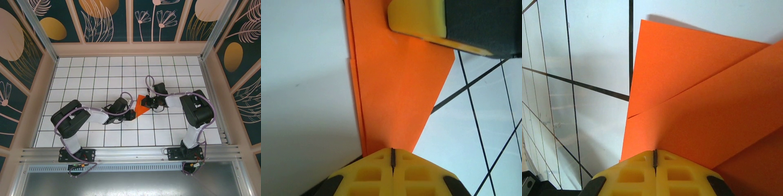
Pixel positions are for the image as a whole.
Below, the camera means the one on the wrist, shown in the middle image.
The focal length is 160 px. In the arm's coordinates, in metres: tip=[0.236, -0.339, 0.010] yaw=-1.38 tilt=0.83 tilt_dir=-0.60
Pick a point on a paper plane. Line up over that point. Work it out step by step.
Paper plane: at (395, 81)
Spot straight below the gripper: (388, 156)
Gap right in the picture ≈ 0.006 m
Gap up in the picture ≈ 0.046 m
Picture right, in the arm's axes = (cos(yaw), sin(yaw)) = (cos(-1.38), sin(-1.38)) = (0.190, -0.982)
Picture up, in the arm's axes = (-sin(yaw), cos(yaw)) = (0.982, 0.190)
Move = gap right × picture right + gap up × picture up = 0.006 × (0.190, -0.982) + 0.046 × (0.982, 0.190) = (0.046, 0.003) m
Goal = tip + move = (0.236, -0.339) + (0.046, 0.003) = (0.282, -0.336) m
Distance to move = √(0.046² + 0.003²) = 0.046 m
Lined up to begin with (within 0.02 m)? 0.046 ≥ 0.02, so no
